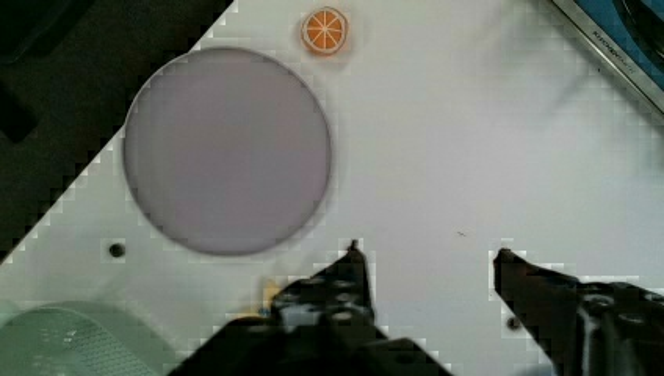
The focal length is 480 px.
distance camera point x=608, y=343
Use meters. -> Point x=608, y=343 sits about 0.113 meters away.
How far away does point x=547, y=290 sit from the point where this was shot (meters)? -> The depth is 0.144 meters.
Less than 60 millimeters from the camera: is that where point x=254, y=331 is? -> no
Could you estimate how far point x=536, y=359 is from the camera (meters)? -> 0.546 meters or so.
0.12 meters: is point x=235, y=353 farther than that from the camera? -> no
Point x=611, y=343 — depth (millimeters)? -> It's about 111 millimeters away.
